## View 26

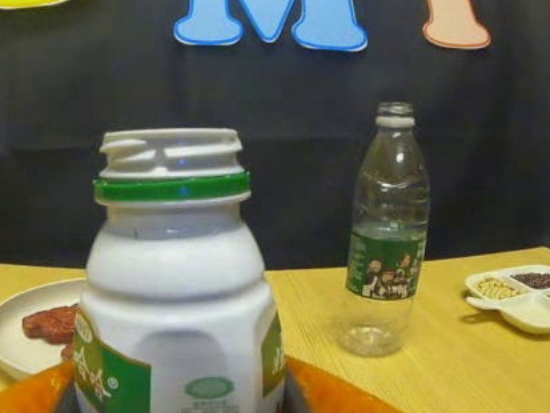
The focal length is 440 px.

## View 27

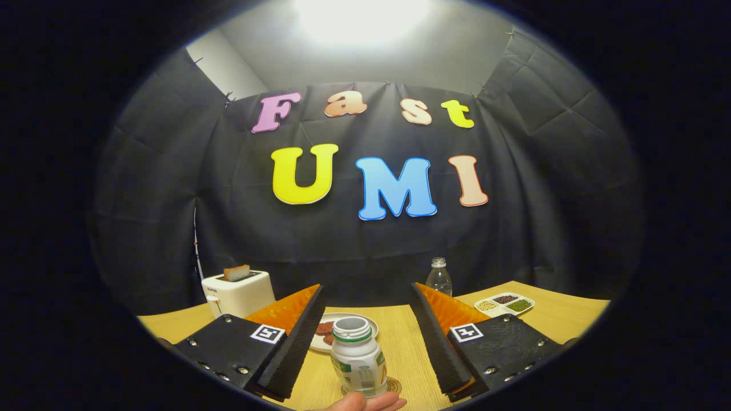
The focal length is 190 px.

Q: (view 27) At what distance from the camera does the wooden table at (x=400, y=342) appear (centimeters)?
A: approx. 31.1 centimetres
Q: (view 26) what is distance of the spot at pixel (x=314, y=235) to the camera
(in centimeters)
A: approx. 75.3 centimetres
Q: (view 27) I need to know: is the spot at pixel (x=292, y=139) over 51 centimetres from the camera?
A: yep
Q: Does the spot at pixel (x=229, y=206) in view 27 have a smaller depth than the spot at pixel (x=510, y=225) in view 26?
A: yep
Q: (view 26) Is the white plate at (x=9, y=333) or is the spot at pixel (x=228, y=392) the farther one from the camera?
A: the white plate at (x=9, y=333)
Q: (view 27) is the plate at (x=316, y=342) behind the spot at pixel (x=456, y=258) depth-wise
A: nope
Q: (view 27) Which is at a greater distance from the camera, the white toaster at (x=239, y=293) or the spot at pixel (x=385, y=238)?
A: the spot at pixel (x=385, y=238)
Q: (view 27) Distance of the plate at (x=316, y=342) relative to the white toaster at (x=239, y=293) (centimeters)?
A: approx. 21.1 centimetres
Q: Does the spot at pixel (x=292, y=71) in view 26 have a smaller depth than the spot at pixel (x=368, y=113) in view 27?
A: yep
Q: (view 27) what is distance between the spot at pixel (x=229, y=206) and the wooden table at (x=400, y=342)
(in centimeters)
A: approx. 87.4 centimetres
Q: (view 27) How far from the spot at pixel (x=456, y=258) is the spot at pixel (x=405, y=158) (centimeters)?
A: approx. 56.7 centimetres
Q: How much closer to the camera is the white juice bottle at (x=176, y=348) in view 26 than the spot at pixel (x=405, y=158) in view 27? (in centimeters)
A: 73.2 centimetres
